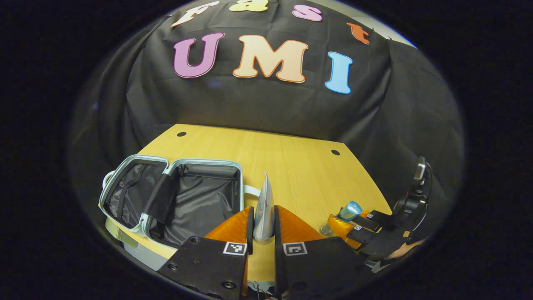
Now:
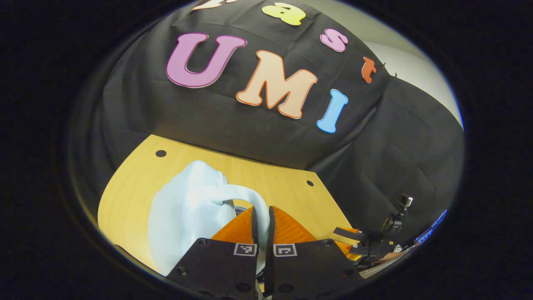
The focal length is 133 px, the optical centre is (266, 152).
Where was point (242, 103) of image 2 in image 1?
[241, 78]
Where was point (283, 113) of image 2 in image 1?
[283, 79]
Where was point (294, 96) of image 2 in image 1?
[289, 63]
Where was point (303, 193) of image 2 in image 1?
[326, 163]
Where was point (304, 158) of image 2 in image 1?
[324, 125]
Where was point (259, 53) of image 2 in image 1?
[241, 38]
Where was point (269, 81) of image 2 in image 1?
[259, 55]
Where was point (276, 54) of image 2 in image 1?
[257, 35]
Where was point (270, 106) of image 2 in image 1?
[266, 74]
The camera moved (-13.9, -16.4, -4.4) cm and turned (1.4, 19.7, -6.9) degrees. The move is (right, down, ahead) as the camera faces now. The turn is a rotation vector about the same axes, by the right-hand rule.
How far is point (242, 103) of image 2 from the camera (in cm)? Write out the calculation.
Match in image 1: (241, 78)
Lens distortion: too large to triangulate
Depth ≈ 52.4 cm
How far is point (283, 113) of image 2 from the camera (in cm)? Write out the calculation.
Match in image 1: (283, 79)
Lens distortion: too large to triangulate
Depth ≈ 60.2 cm
